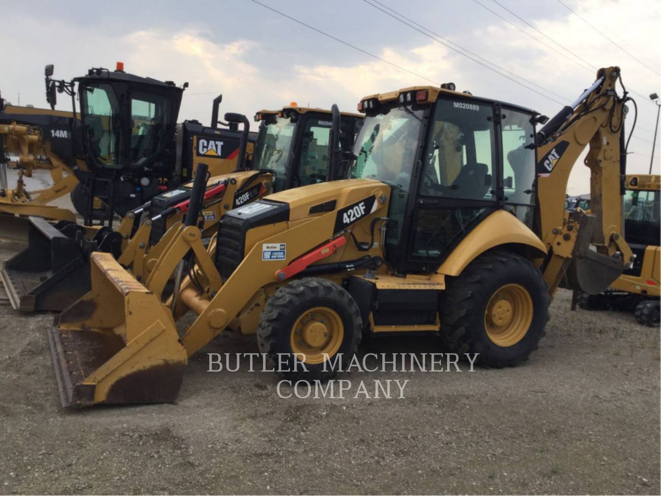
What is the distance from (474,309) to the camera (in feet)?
16.9

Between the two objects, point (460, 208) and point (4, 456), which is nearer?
point (4, 456)

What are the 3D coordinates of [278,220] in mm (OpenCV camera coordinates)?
(-424, -228, 4848)

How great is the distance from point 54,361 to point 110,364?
848 millimetres

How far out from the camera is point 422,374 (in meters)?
5.19

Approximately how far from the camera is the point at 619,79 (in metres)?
6.43

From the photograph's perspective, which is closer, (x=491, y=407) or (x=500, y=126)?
(x=491, y=407)

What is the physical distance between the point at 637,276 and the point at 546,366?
322 cm

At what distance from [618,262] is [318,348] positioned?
3.93 meters

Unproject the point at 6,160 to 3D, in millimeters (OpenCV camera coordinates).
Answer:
(-5868, -1585, 10695)

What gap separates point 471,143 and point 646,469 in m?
2.94

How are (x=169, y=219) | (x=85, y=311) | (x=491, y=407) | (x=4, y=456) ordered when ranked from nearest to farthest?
(x=4, y=456)
(x=491, y=407)
(x=85, y=311)
(x=169, y=219)

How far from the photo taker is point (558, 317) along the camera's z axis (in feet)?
25.4

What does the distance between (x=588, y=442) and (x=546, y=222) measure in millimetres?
2817

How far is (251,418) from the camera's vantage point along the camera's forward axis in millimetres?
3990

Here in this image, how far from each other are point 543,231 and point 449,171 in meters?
1.62

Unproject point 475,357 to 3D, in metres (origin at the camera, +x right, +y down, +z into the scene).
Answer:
(1.30, 0.98, 5.28)

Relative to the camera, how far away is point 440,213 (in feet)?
17.1

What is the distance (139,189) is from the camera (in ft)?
33.2

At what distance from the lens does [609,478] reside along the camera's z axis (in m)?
3.53

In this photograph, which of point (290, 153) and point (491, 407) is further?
point (290, 153)

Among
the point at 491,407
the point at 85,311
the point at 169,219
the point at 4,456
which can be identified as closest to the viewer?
the point at 4,456

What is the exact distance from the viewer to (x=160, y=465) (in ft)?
10.8
